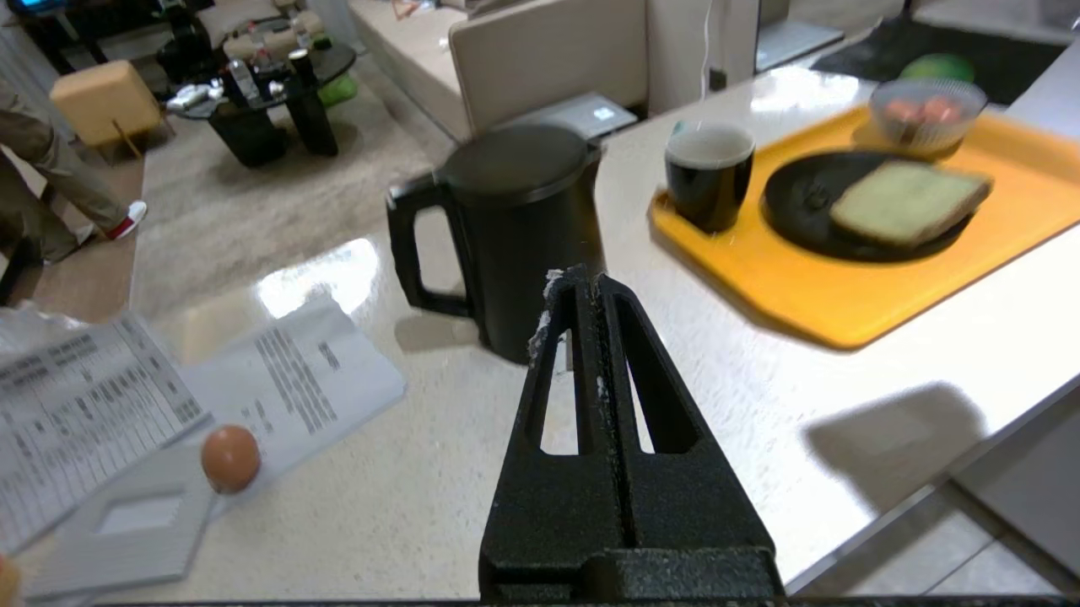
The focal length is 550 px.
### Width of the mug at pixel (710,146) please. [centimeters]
My estimate is 8.8 centimeters.

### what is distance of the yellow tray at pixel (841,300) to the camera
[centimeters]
About 52.7 centimeters from the camera.

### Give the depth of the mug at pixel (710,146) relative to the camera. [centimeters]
60.7 centimeters.

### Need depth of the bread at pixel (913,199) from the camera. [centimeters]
Estimated at 55.7 centimeters.

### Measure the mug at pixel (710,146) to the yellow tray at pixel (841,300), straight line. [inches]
My estimate is 8.5 inches.

